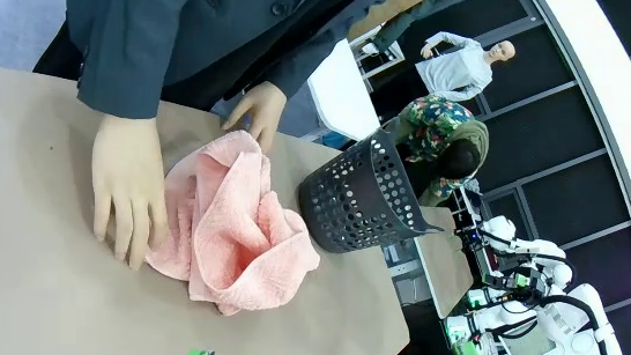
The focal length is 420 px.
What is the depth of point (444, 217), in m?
2.74
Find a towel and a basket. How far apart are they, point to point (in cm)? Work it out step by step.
Towel: pixel (244, 251), depth ~ 57.4 cm
Basket: pixel (356, 201), depth ~ 80.8 cm
Offset in the image plane ~ 19.1 cm
Depth offset = 80.8 - 57.4 = 23.4 cm
Distance = sqrt(offset in the image plane**2 + depth offset**2) = sqrt(19.1**2 + 23.4**2) = 30.2 cm
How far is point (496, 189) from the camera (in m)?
4.78
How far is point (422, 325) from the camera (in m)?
2.05
